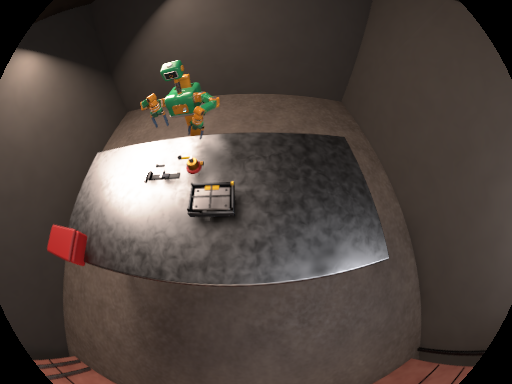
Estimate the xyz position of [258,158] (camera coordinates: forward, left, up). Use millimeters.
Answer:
(1046, -16, 211)

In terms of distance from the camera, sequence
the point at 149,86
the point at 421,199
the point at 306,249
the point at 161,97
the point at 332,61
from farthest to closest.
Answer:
the point at 161,97, the point at 149,86, the point at 332,61, the point at 421,199, the point at 306,249

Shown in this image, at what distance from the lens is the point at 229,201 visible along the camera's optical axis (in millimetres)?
849

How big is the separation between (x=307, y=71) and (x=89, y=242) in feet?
13.17

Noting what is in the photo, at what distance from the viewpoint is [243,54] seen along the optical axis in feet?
7.75

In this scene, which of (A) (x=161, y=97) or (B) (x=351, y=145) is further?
(A) (x=161, y=97)

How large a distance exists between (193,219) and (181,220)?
69 millimetres

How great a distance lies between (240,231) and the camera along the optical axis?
2.650ft

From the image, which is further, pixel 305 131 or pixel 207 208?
pixel 305 131

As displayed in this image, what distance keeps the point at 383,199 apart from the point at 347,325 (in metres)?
1.73

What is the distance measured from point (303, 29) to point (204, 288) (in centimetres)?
404.8

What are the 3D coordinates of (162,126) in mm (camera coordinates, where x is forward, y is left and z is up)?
(2575, 1697, 1189)

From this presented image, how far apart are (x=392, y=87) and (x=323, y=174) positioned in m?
2.38

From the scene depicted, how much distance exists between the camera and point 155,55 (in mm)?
2042

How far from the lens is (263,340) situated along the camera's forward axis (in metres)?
1.14

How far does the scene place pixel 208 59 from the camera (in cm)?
237.4

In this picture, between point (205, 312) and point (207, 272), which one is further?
point (205, 312)

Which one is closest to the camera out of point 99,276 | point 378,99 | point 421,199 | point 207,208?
point 207,208

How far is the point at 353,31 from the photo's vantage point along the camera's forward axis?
1733 mm

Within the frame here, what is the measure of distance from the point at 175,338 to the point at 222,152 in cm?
179.5

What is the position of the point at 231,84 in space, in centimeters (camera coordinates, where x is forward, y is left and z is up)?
(291.6, 49.7, 218.2)

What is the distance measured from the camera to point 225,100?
298.1cm

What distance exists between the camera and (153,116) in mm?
886
